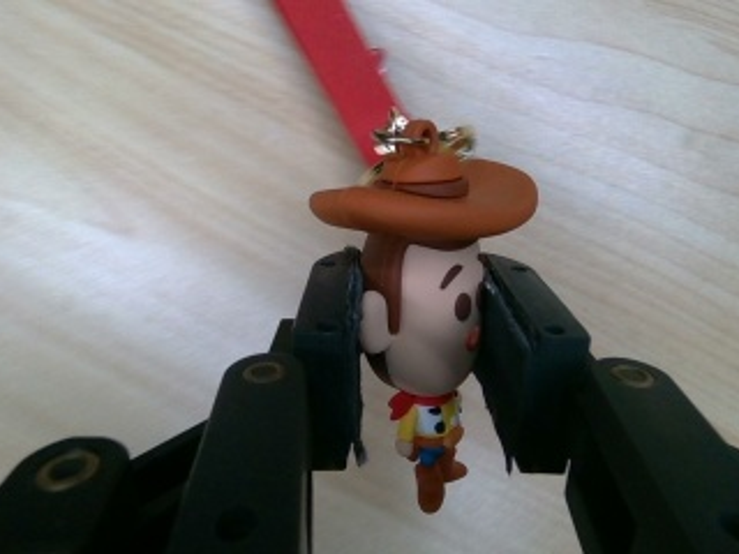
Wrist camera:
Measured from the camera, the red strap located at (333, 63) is 14.5 cm away.
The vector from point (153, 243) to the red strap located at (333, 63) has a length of 7.7 cm.
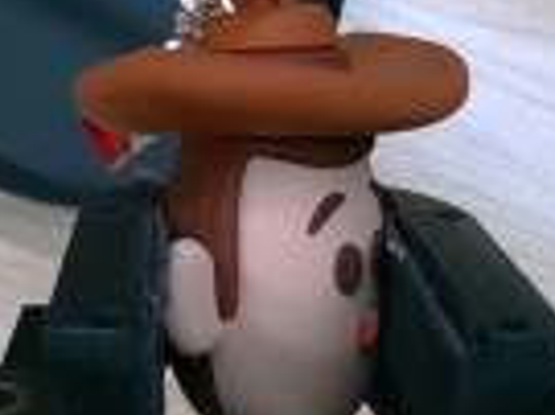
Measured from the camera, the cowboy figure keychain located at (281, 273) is 9.1 cm away.
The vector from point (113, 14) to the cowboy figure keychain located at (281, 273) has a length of 21.9 cm.
